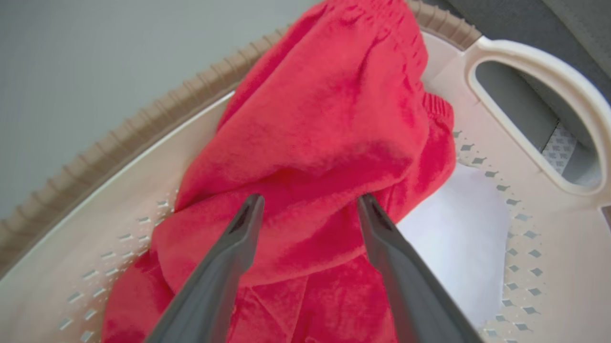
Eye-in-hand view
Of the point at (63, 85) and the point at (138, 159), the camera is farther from the point at (63, 85).
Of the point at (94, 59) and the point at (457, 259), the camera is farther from the point at (94, 59).
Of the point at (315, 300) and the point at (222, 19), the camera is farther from the point at (222, 19).
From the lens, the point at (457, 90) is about 13.9 centimeters away.
